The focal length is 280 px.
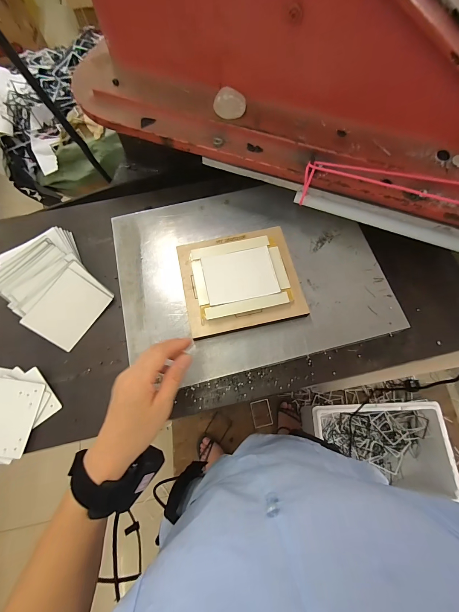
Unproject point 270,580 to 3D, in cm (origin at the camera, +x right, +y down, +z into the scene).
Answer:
(2.8, 19.1, 19.3)

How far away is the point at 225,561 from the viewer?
20.8cm

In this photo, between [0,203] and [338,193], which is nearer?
[338,193]

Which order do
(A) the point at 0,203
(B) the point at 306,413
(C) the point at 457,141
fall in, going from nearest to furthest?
(C) the point at 457,141 → (B) the point at 306,413 → (A) the point at 0,203

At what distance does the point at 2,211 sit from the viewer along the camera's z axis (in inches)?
69.06

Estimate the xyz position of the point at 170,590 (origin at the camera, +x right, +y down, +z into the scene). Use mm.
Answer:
(-44, 211, 206)

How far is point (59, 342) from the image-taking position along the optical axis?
1.441ft

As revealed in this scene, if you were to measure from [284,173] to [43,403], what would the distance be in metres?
0.499

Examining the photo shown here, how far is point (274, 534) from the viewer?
0.735ft

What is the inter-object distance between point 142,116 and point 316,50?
26.9cm

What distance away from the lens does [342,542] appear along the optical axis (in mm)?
213

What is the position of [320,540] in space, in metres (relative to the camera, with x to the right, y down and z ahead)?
(0.071, 0.183, 0.217)

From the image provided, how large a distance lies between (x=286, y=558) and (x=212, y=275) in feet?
1.076

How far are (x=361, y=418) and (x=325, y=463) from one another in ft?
2.915

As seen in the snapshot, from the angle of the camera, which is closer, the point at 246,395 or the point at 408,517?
the point at 408,517

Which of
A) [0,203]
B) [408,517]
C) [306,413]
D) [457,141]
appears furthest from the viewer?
[0,203]

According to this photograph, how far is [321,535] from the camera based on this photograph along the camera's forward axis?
0.220 m

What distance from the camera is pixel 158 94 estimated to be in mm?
449

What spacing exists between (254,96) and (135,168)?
1.150 ft

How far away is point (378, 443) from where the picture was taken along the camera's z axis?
1.098 metres

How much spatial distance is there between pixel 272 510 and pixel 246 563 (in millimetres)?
48

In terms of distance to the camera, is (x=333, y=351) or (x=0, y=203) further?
(x=0, y=203)

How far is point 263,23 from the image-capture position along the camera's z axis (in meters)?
0.362
